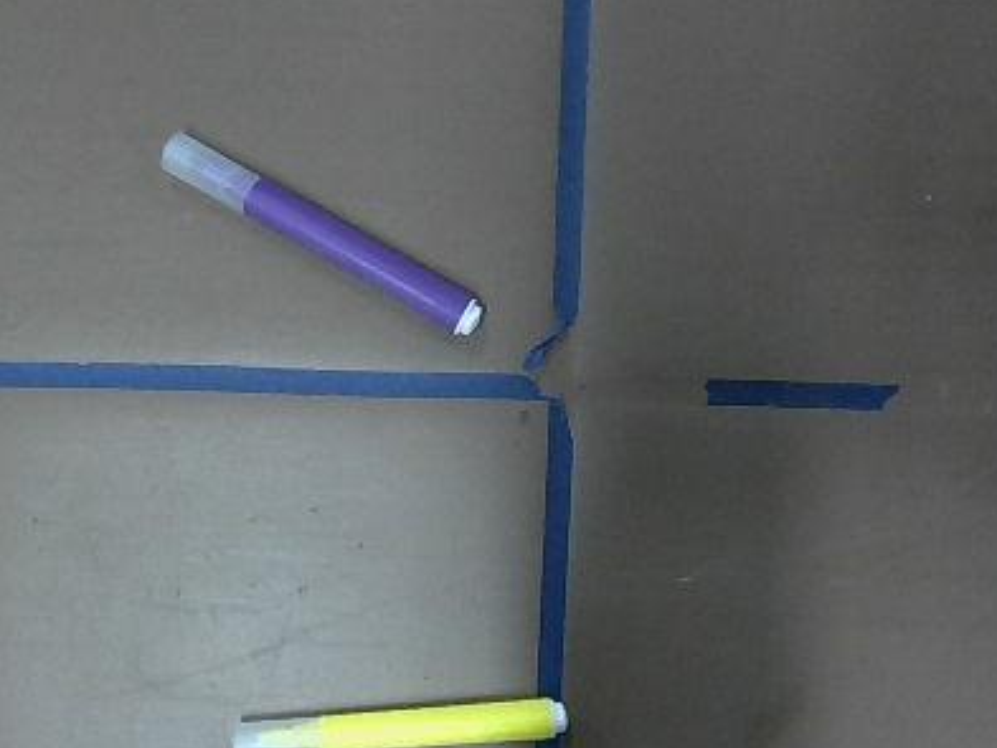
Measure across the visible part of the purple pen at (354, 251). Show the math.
Real span ≈ 13.6 cm
Endpoints: (165, 146), (480, 321)
Span in pixels = √((480 - 165)² + (321 - 146)²) = 360 px
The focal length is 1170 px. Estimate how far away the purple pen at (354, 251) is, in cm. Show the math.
Distance from the camera = focal length · real span / span in pixels = 1170 · 13.6 / 360 = 44.2 cm
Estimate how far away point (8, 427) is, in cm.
46.4
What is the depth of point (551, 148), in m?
0.446
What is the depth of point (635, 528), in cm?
46.5
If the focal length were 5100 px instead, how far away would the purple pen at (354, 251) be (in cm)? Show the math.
Distance from the camera = focal length · real span / span in pixels = 5100 · 13.6 / 360 = 192.7 cm
